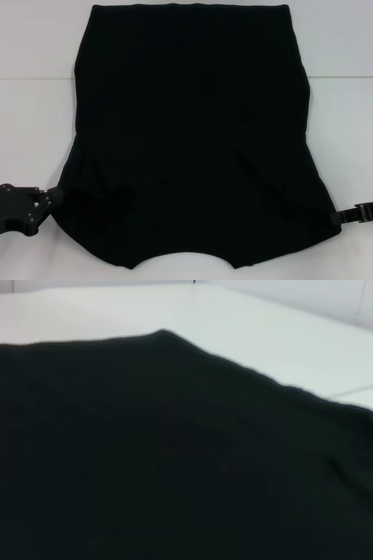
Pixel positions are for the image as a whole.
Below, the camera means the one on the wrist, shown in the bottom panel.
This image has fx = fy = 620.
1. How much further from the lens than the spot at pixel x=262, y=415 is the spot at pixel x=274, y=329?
Approximately 37.5 cm
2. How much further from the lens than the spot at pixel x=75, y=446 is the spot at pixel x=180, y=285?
Approximately 69.8 cm
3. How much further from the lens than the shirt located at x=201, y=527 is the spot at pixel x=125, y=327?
Approximately 46.0 cm
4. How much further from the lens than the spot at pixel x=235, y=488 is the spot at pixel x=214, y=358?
Approximately 30.2 cm
